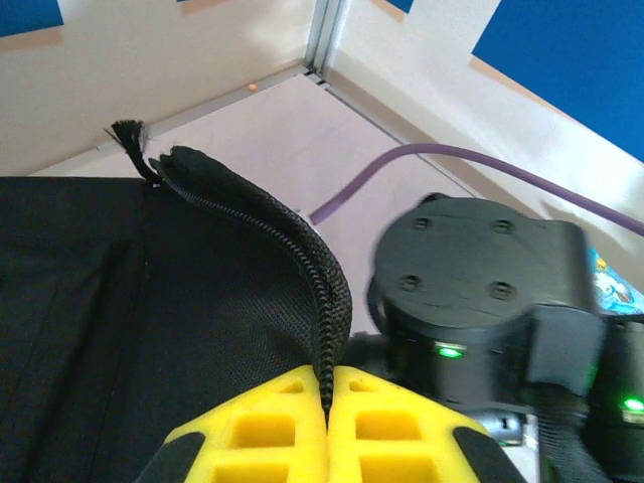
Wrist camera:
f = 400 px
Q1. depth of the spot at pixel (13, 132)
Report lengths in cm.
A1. 39.1 centimeters

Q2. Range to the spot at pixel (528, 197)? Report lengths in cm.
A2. 60.7 centimeters

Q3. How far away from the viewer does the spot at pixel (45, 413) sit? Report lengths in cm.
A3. 25.3 centimeters

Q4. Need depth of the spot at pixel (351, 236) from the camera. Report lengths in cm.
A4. 47.0 centimeters

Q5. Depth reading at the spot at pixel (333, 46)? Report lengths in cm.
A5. 67.7 centimeters

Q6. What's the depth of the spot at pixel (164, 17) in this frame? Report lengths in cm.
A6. 43.7 centimeters

